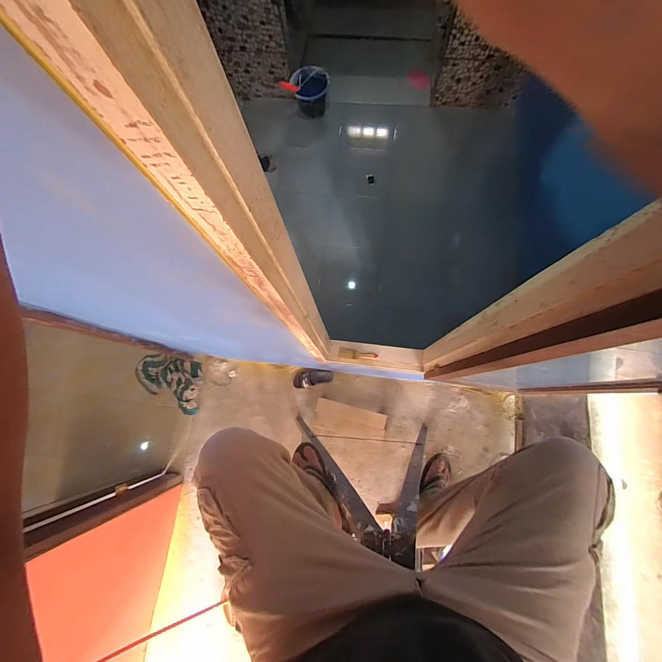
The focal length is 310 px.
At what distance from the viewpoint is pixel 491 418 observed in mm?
1922

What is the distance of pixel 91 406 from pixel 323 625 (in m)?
2.183

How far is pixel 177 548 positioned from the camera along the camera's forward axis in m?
1.884

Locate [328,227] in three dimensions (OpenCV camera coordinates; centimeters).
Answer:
(-1.8, -81.5, 245.0)

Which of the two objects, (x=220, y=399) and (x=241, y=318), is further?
(x=220, y=399)

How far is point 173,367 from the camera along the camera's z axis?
2010 millimetres

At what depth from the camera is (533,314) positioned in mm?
564

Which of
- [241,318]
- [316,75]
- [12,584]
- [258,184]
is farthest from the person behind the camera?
[316,75]

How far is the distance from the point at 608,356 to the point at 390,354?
0.916 metres

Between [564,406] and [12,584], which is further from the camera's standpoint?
[564,406]

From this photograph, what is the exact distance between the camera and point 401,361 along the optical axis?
4.796ft

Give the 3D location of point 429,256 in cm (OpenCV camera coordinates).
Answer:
(67.0, -50.4, 210.7)

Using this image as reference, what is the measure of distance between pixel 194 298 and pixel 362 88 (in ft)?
6.298

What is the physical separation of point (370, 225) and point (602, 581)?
2251mm

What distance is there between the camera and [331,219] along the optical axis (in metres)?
2.411

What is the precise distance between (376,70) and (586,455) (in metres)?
2.476

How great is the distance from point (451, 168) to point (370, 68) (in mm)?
903

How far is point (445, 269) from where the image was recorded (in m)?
1.986

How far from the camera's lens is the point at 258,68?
2181 millimetres

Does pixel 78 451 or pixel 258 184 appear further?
pixel 78 451

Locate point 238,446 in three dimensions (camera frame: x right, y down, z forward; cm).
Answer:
(-16.1, 20.2, 54.1)

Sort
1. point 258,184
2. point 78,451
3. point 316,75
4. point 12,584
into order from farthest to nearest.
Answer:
point 316,75
point 78,451
point 258,184
point 12,584

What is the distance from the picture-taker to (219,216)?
31.5cm
